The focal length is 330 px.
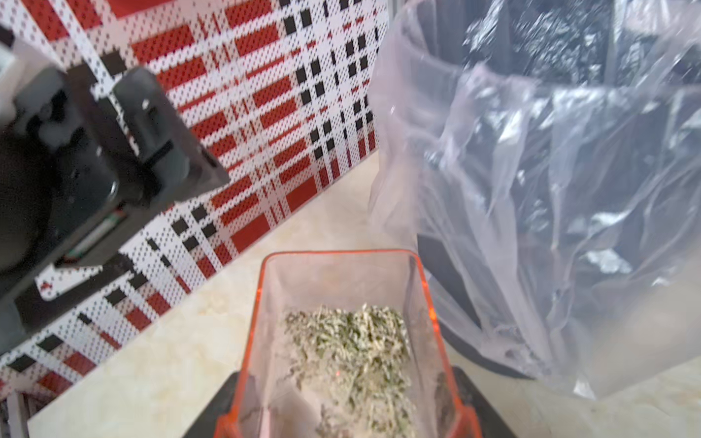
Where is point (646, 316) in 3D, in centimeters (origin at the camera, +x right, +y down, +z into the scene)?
(15.5, 4.8, 17.9)

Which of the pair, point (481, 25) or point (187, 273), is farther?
point (187, 273)

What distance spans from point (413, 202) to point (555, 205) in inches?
3.87

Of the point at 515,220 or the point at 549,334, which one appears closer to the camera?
the point at 515,220

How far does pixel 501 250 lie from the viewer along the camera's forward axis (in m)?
0.184

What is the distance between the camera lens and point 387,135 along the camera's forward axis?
24.6 centimetres

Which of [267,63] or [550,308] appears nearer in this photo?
[550,308]

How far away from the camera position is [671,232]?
14.4 cm

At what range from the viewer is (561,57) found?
30.1 centimetres

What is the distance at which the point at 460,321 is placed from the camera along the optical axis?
28.8 cm

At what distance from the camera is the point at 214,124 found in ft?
1.465

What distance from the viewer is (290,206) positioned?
2.024 feet

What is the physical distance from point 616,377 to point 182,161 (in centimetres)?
28.4

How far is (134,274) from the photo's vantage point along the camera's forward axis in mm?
448

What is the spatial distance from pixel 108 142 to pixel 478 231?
0.185 metres

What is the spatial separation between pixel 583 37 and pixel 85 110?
1.194 ft

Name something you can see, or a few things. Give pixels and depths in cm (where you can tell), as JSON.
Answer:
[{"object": "plastic bag", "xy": [582, 122], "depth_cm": 13.7}, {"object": "clear orange-rimmed tray", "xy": [427, 306]}]

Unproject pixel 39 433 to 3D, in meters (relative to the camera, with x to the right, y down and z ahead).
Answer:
(-0.341, 0.219, 0.360)
